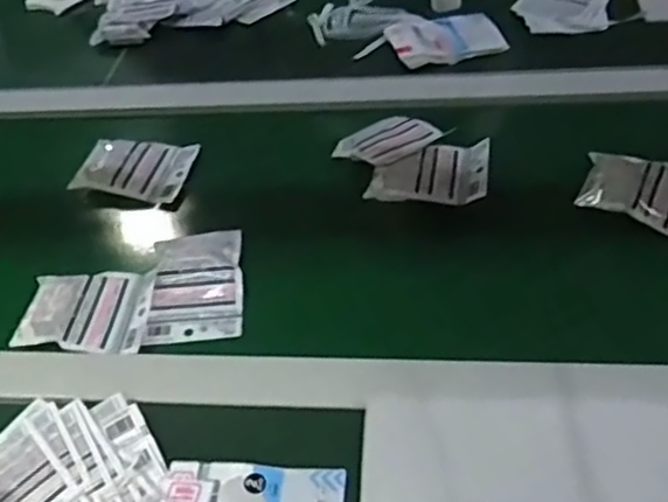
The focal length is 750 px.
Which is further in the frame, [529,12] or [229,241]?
[529,12]

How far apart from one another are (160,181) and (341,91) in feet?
0.97

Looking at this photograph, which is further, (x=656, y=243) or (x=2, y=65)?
(x=2, y=65)

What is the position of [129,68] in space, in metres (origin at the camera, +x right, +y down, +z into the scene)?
(-0.299, -0.267, 1.092)

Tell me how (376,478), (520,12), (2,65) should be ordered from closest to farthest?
(376,478) < (520,12) < (2,65)

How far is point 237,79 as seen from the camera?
1.06 m

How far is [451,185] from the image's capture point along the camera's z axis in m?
0.79

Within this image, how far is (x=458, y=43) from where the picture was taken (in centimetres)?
101.8

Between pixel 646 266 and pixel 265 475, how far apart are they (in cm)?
45.4

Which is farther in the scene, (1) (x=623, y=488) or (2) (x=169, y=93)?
(2) (x=169, y=93)

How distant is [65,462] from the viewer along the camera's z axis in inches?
23.08

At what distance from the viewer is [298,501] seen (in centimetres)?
55.7

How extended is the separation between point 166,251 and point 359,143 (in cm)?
24.4

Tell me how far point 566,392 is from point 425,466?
0.433ft

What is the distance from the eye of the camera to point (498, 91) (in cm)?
98.8

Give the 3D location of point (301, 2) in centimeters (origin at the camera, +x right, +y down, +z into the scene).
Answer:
(-4.9, -37.7, 113.8)

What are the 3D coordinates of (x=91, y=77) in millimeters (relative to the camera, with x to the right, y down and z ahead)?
(-354, -254, 1093)

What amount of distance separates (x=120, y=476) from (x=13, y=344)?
20.7 centimetres

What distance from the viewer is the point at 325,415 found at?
611 millimetres

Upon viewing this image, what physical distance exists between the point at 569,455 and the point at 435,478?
0.12m

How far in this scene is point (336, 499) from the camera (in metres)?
0.55

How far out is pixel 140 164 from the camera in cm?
87.1

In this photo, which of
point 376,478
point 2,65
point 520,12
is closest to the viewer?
point 376,478
